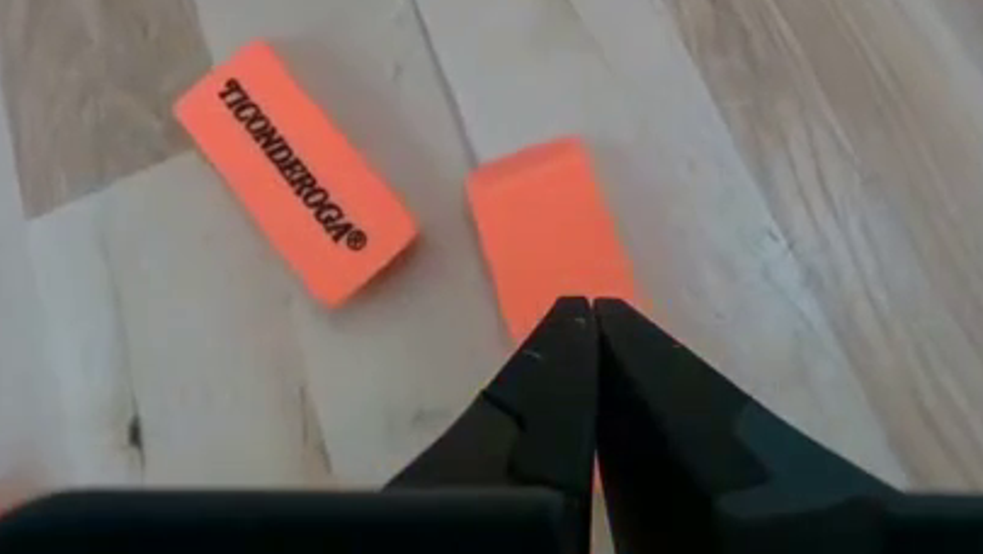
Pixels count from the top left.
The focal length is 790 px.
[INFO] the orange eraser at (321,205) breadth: 0.8 in.
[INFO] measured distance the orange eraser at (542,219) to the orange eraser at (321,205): 1.5 in.
